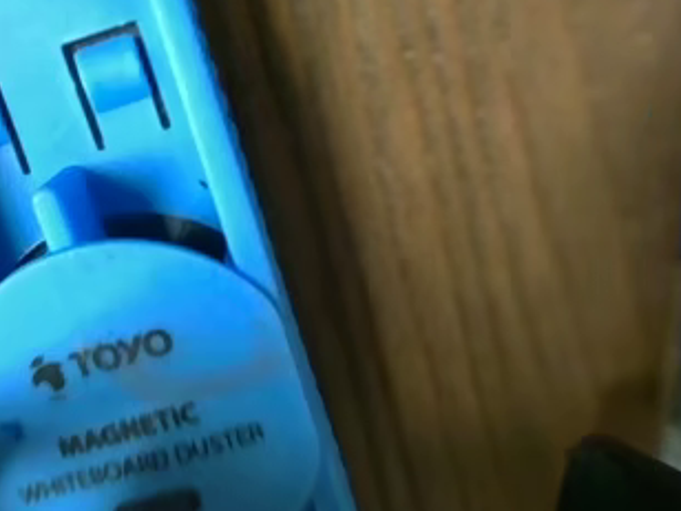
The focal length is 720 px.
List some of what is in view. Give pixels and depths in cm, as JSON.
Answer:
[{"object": "duster", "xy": [122, 386], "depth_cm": 9.4}]

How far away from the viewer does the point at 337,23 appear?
0.370 feet

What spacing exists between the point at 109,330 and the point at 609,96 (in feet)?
0.28

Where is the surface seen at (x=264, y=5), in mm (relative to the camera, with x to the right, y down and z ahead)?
(-12, -39, 110)

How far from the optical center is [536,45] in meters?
0.12

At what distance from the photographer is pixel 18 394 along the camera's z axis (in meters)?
0.09

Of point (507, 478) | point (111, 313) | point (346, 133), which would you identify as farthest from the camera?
point (507, 478)

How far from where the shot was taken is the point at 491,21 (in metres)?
0.12

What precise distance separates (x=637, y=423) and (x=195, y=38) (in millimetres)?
103

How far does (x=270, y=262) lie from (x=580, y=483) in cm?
4.8

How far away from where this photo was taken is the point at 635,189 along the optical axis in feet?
0.42

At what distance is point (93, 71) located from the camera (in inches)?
3.90

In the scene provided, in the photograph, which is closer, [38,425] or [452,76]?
[38,425]

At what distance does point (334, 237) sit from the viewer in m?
0.12

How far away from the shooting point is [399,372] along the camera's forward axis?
0.424 ft

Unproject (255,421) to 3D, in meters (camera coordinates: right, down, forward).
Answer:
(-0.012, 0.023, 0.098)

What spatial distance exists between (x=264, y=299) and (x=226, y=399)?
1.5cm
